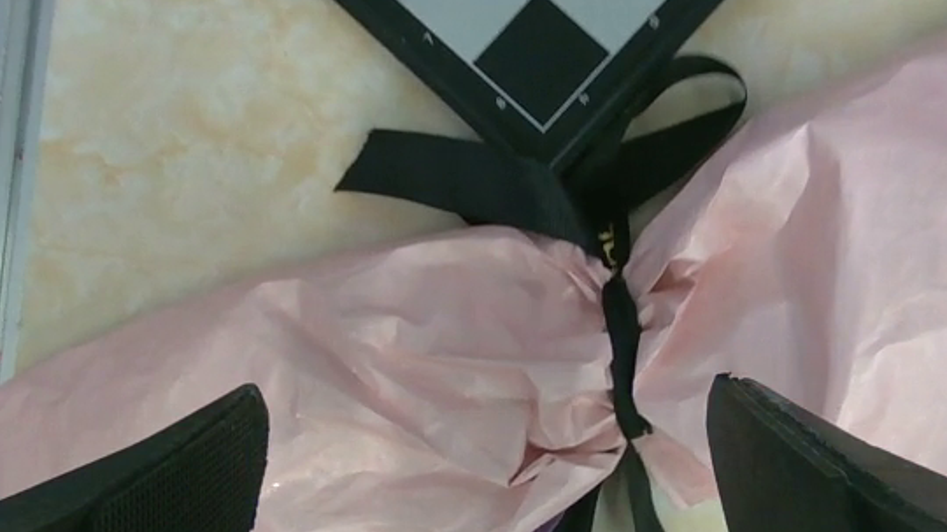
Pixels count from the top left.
which side of the image does the pink paper at x=935, y=255 need to move toward to line up with the gripper?
A) right
B) left
B

Does a 300 millimetres forward stroke of the gripper leave the fingertips short of the black ribbon at x=455, y=176?
A) Yes
B) No
B

If the gripper moves 20 millimetres straight forward, do its fingertips undershoot the position level with the pink paper at x=935, y=255?
A) Yes
B) No
A

in the photo, which way should the gripper shift sideways to get out of the way of the black ribbon at x=455, y=176?
A) right
B) left
A

